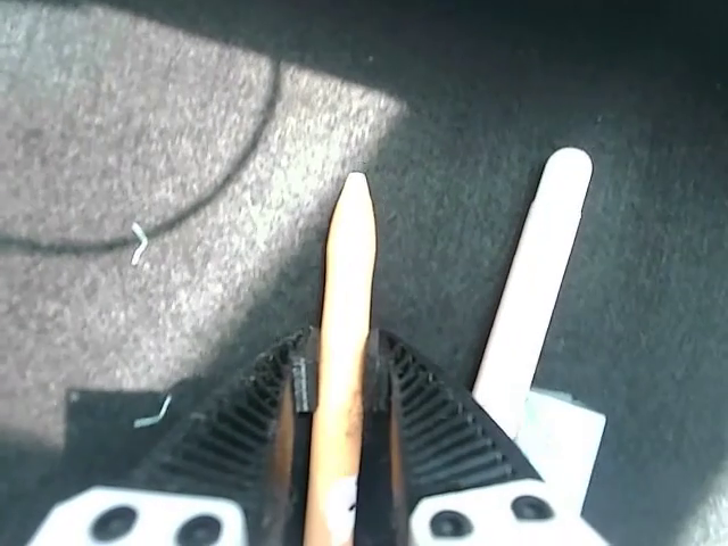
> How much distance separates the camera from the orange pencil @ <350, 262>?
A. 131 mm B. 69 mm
A
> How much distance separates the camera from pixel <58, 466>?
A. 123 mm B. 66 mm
A
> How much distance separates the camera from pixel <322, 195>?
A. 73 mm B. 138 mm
B
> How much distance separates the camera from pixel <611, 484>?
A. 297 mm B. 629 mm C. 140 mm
C
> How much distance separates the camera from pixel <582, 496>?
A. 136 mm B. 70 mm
A
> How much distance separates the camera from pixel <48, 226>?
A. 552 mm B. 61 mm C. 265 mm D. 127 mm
D
